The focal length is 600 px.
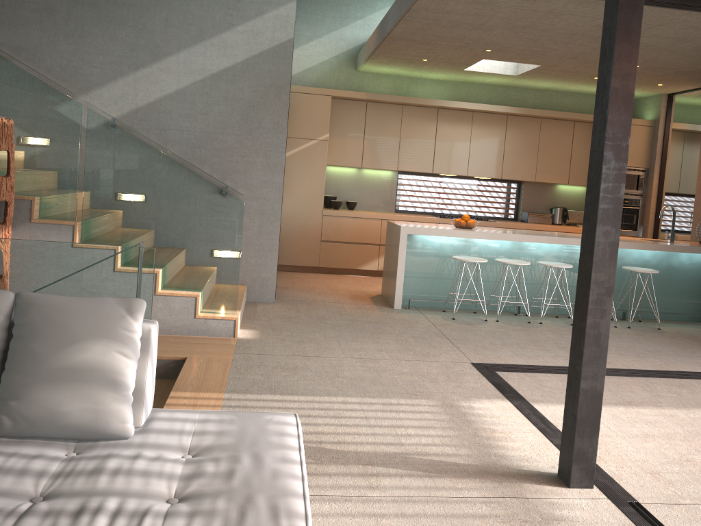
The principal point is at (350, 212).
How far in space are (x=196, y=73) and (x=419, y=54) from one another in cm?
280

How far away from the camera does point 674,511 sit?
276 centimetres

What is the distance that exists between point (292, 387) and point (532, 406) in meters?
1.55

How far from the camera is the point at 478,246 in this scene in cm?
679

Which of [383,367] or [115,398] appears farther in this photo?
[383,367]

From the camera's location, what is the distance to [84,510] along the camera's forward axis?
166 centimetres

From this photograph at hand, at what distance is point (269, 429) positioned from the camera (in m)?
2.31

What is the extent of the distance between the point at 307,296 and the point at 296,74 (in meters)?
3.59

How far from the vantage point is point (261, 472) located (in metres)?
1.94

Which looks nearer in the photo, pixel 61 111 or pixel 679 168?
pixel 61 111

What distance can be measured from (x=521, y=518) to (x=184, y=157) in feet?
15.5

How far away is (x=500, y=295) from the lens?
270 inches

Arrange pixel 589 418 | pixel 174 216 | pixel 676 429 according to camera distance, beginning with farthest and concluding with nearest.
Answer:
pixel 174 216, pixel 676 429, pixel 589 418

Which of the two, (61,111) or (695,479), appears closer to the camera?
(695,479)

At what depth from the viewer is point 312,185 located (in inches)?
330

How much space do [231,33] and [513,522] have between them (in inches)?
202

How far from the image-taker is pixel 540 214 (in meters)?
9.22

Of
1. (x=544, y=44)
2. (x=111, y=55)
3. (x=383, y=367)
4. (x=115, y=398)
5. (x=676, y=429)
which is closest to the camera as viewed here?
(x=115, y=398)

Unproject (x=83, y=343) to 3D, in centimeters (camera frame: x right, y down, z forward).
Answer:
(-94, 46, 213)

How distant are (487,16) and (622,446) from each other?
3787mm

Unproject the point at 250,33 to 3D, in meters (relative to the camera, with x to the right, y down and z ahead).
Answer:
(-1.02, -1.82, 6.17)

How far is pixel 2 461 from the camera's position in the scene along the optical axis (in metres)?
1.89

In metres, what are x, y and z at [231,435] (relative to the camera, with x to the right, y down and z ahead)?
(-0.44, 0.82, 2.24)
